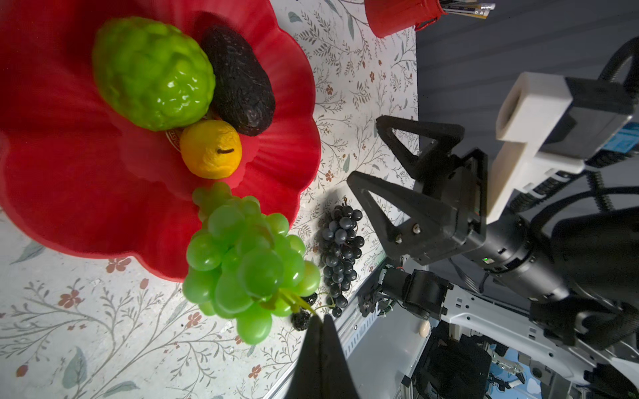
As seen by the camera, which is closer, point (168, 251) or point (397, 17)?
point (168, 251)

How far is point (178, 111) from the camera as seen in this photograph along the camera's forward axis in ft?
0.53

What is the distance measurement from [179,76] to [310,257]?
285mm

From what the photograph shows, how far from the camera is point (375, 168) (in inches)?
18.77

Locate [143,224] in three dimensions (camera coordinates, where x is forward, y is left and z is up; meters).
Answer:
(0.183, 0.143, -0.019)

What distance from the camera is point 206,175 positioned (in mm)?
207

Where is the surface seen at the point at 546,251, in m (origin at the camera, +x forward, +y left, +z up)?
(0.184, -0.186, -0.040)

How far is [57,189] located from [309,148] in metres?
0.21

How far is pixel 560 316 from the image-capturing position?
0.20 m

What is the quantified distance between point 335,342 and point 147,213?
192 mm

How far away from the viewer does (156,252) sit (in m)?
0.18

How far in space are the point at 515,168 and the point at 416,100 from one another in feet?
1.66

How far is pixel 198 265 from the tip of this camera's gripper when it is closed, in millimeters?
83

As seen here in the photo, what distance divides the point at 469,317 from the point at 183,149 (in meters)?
0.51

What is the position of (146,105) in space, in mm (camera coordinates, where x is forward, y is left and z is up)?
(151, 117, 60)

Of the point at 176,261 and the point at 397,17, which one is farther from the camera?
the point at 397,17

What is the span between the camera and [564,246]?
164 mm

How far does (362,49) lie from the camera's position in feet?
1.30

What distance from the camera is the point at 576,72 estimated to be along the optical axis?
0.43m

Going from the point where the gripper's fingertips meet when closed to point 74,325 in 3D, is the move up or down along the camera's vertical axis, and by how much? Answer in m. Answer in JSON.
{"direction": "down", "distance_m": 0.044}

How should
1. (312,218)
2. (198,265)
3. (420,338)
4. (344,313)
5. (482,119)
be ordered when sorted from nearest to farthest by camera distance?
(198,265), (312,218), (344,313), (482,119), (420,338)

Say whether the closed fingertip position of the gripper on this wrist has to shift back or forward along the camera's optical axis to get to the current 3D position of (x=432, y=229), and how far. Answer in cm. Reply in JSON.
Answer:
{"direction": "forward", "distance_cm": 6.1}

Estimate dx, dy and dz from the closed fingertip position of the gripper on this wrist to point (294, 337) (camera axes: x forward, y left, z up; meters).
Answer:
(0.270, 0.040, -0.159)

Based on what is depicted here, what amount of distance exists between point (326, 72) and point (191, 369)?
15.84 inches

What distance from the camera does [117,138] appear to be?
182 mm

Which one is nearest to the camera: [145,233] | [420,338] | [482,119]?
[145,233]

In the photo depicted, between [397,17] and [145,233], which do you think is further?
[397,17]
